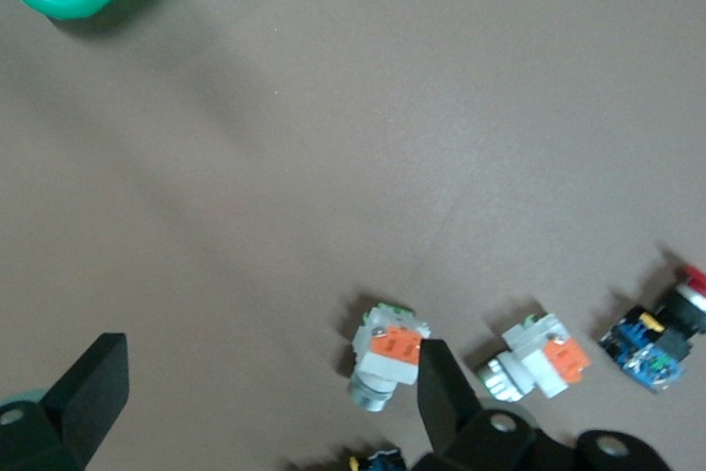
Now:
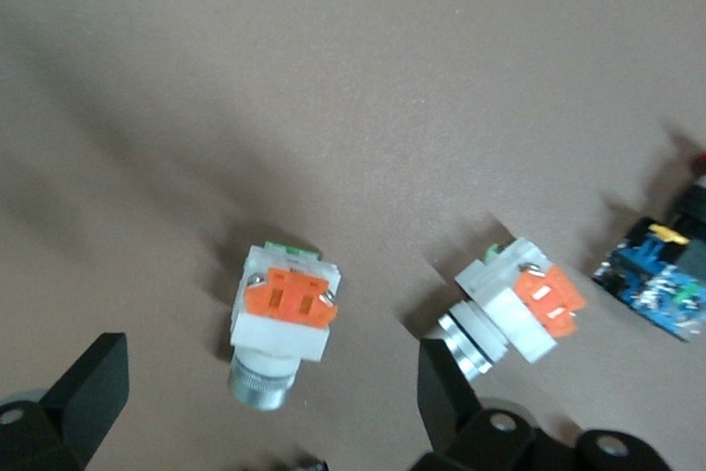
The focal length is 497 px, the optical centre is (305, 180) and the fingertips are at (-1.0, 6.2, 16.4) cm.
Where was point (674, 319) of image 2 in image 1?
[651, 379]
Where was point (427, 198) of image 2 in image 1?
[489, 281]
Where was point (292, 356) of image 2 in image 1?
[394, 380]
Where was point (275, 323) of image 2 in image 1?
[387, 359]
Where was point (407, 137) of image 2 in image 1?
[480, 243]
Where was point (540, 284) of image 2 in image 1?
[560, 348]
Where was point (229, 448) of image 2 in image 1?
[337, 432]
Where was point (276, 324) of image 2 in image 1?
[388, 360]
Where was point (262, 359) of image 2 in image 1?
[376, 380]
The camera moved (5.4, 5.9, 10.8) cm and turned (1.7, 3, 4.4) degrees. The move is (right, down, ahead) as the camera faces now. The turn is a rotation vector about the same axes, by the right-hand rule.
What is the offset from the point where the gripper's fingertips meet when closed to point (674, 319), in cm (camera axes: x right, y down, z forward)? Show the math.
Match in image 1: (651, 379)
Lens distortion: small
Corrected for the turn = (651, 379) rotated by (-1.7, -3, -4.4) degrees = (632, 363)
Disparity in y = 363 - 319 = 44 px
Pixels from centre = 363 - 180 = 183 px
Depth = (focal length * move down - pixels from centre * move ahead) / disparity = (497 * 5.9 - 183 * 10.8) / 44 = (2932.3 - 1976.4) / 44 = 955.9 / 44 = 21.7 cm
Right of the camera: about 16.4 cm
Down from the camera: about 6.1 cm
Offset = (right, down, depth) - fingertips = (16.4, 6.1, 21.7) - (-1.0, 6.2, 16.4) = (17.4, -0.1, 5.3) cm
Between the fingers? no
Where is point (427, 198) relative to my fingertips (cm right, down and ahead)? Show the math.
Match in image 1: (489, 281)
Lens distortion: small
Corrected for the turn = (489, 281) rotated by (-1.7, -3, -4.4) degrees = (469, 281)
Disparity in y = 281 - 198 = 83 px
Pixels from centre = 281 - 180 = 101 px
Depth = (focal length * move down - pixels from centre * move ahead) / disparity = (497 * 5.9 - 101 * 10.8) / 83 = (2932.3 - 1090.8) / 83 = 1841.5 / 83 = 22.2 cm
Right of the camera = (x - centre x) * depth / focal length = (427 - 305) * 22.2 / 497 = 5.4 cm
Down from the camera = (y - centre y) * depth / focal length = (198 - 180) * 22.2 / 497 = 0.8 cm
Offset = (right, down, depth) - fingertips = (5.4, 0.8, 22.2) - (-1.0, 6.2, 16.4) = (6.4, -5.4, 5.8) cm
Between the fingers? no
